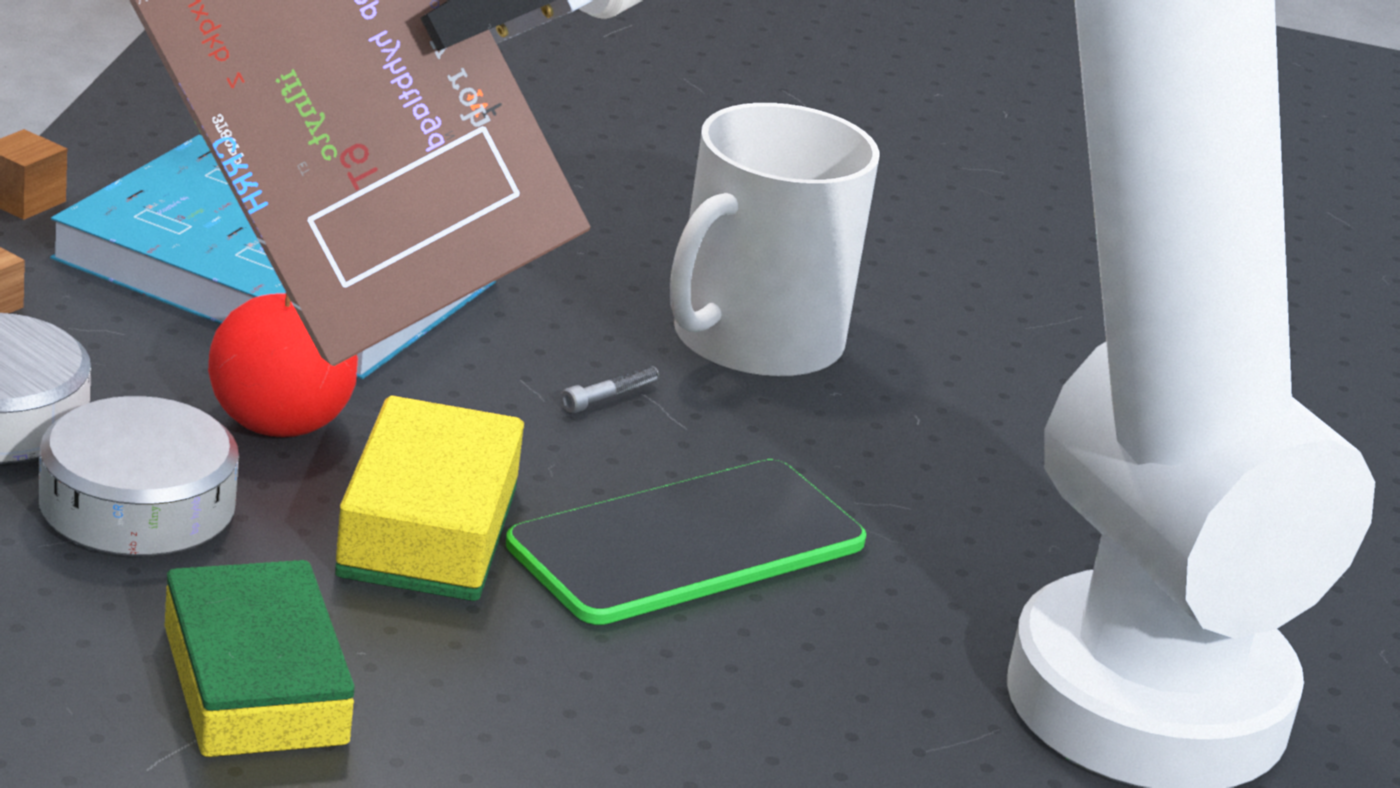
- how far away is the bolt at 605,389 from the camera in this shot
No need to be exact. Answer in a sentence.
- The distance from the camera to the bolt at 605,389 is 1.4 meters.
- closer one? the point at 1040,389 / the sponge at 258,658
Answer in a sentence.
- For the point at 1040,389 versus the sponge at 258,658, closer to the camera is the sponge at 258,658.
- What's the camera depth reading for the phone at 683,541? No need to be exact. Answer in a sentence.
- The phone at 683,541 appears at a camera distance of 1.3 meters.
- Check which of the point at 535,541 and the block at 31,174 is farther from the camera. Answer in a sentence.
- Out of the point at 535,541 and the block at 31,174, the one further from the camera is the block at 31,174.
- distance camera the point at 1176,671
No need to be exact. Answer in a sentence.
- Looking through the camera, the point at 1176,671 is about 1.2 meters away.
